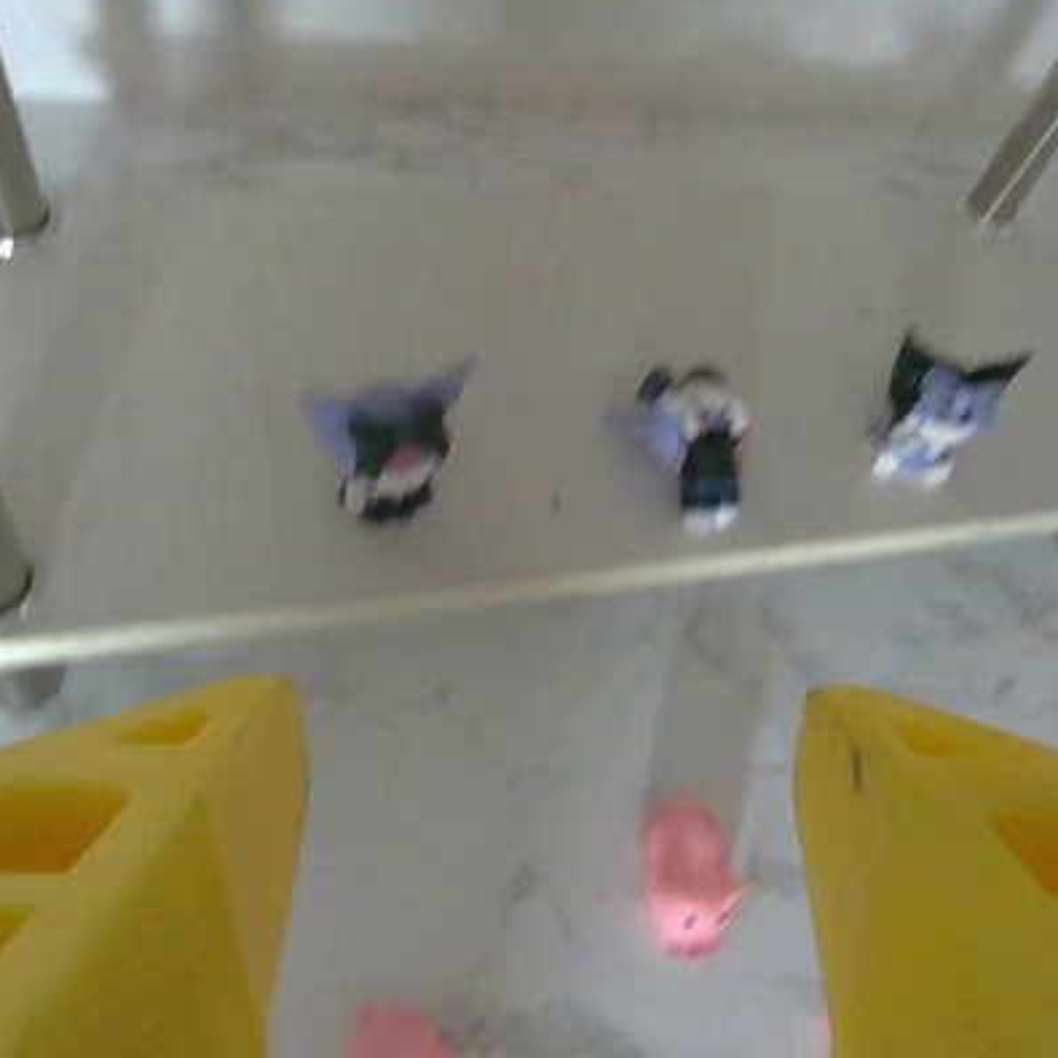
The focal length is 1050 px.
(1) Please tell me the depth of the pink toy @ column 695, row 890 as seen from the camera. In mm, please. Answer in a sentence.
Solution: The pink toy @ column 695, row 890 lies at roughly 336 mm from the camera.
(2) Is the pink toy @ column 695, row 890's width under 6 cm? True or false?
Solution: True.
